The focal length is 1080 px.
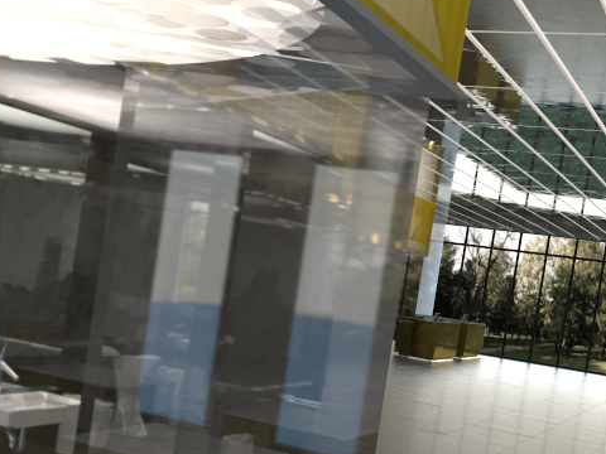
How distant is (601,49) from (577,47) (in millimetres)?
281

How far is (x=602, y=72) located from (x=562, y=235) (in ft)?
118

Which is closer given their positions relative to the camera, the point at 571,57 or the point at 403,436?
the point at 571,57

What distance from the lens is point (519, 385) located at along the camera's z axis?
36.6 meters

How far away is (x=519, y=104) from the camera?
18.8 metres

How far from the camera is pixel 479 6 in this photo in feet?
42.1

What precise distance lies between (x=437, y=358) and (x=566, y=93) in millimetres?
26899

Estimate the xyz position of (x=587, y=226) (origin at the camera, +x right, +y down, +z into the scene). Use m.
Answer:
(10.56, 0.08, 43.49)

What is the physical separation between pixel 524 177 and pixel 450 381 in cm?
748

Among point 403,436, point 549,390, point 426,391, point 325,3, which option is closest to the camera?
point 325,3

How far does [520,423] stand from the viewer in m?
25.1

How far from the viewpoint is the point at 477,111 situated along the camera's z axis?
20.0 meters

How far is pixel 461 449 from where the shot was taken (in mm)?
19256

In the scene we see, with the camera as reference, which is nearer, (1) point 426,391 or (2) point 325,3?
(2) point 325,3

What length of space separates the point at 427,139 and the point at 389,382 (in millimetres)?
8345

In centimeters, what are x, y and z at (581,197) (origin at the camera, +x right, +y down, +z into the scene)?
(778, -77, 3280)

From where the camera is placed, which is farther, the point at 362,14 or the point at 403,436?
the point at 403,436

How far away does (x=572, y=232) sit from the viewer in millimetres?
48142

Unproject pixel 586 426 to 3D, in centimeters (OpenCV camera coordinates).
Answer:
(653, 476, 2665)

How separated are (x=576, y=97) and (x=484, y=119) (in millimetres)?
3225

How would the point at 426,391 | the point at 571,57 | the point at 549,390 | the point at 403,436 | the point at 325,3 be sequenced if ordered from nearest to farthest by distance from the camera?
the point at 325,3 < the point at 571,57 < the point at 403,436 < the point at 426,391 < the point at 549,390

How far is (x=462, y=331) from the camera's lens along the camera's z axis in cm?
4690

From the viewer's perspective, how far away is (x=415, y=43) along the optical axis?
602 centimetres
